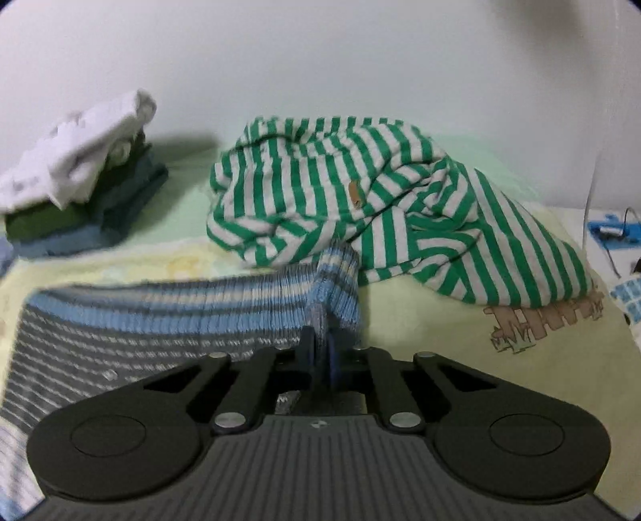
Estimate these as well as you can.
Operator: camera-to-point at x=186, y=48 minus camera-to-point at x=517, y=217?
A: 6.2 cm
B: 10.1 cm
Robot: B
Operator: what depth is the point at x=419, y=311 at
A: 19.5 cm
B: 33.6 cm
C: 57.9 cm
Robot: A
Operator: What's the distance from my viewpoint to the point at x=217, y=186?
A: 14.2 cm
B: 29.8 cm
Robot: B
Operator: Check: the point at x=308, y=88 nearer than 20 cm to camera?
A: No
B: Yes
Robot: A
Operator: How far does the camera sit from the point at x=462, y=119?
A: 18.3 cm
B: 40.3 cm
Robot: B
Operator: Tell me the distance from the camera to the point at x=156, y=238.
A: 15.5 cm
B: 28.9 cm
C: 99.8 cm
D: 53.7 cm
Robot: B
